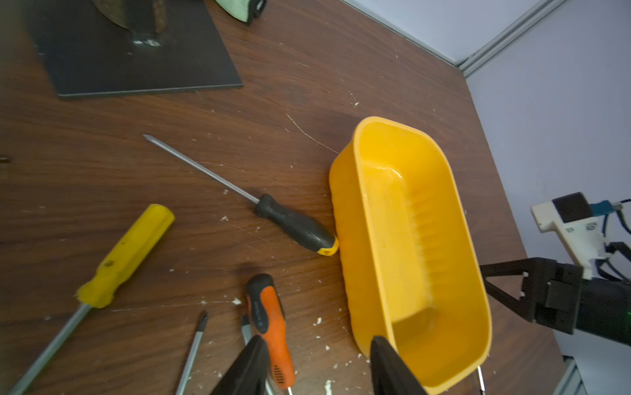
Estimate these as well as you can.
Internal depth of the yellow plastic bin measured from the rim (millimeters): 59 mm
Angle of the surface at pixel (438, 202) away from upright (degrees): 9 deg
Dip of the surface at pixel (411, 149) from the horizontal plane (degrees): 81 deg
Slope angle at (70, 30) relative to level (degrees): 1 deg
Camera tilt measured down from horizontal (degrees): 54 deg
